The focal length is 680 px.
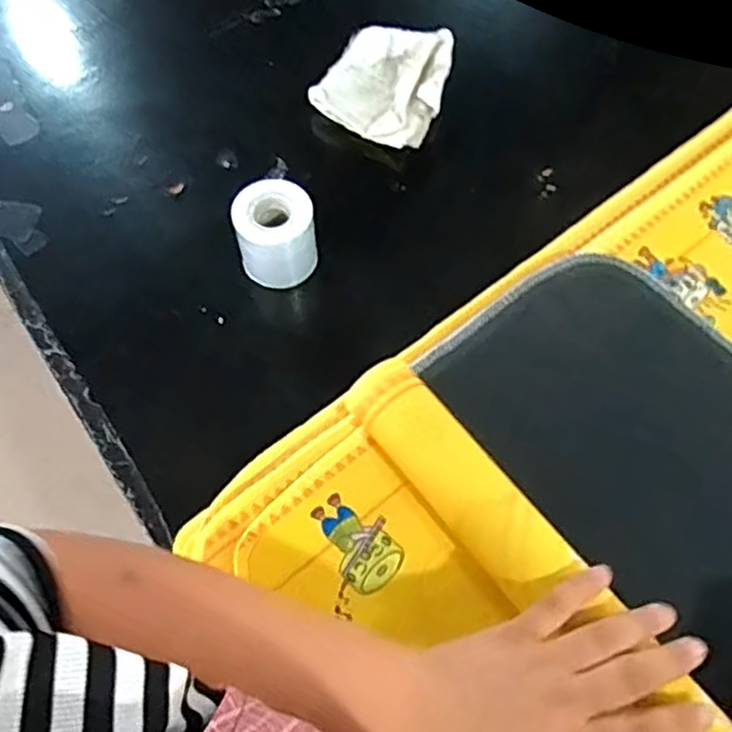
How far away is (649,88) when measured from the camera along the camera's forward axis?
71.9 centimetres

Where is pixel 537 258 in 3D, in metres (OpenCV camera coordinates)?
(0.148, -0.093, 0.591)

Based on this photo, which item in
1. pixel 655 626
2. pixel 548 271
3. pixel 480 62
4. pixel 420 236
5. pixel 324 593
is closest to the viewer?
pixel 655 626

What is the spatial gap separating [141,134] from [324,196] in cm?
20.6

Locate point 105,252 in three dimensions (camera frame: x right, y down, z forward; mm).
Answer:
(-239, -104, 627)

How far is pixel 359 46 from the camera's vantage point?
0.71 meters

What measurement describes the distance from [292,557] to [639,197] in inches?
17.48

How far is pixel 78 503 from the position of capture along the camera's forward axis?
1.36 metres

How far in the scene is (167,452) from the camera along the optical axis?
1.736 feet

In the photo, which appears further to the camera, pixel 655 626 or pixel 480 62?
pixel 480 62

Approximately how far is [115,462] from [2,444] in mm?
1071

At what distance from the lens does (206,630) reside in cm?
33.3

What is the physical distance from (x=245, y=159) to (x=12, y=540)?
467mm

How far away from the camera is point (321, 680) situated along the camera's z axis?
0.35 meters

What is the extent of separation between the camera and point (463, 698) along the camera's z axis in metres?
0.36

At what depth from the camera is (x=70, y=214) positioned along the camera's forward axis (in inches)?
25.29

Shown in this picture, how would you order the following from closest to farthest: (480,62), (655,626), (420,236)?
1. (655,626)
2. (420,236)
3. (480,62)

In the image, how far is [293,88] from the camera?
717mm

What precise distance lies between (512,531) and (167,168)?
0.47 m

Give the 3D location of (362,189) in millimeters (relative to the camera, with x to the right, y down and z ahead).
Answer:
(-3, -170, 660)

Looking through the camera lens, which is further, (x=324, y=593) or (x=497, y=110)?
(x=497, y=110)

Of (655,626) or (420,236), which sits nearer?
(655,626)

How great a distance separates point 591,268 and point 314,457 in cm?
27.7
